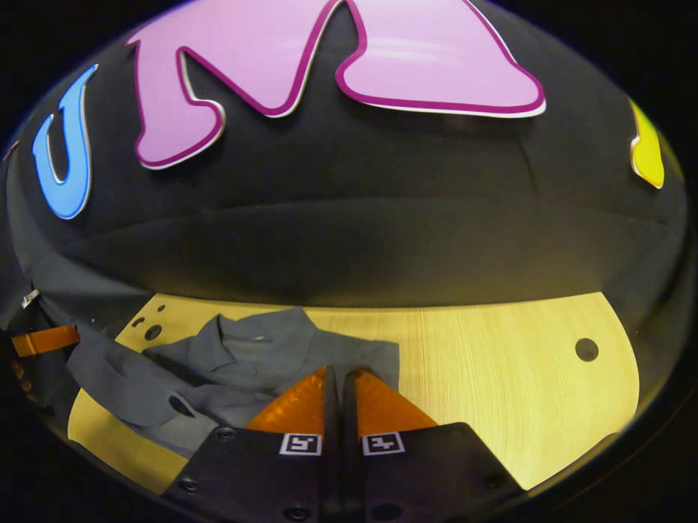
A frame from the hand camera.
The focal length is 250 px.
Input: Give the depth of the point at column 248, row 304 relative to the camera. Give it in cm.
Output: 44.0 centimeters.
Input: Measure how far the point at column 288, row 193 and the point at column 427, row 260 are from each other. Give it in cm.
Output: 16.6 centimeters.
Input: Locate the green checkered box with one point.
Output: Not in this picture.
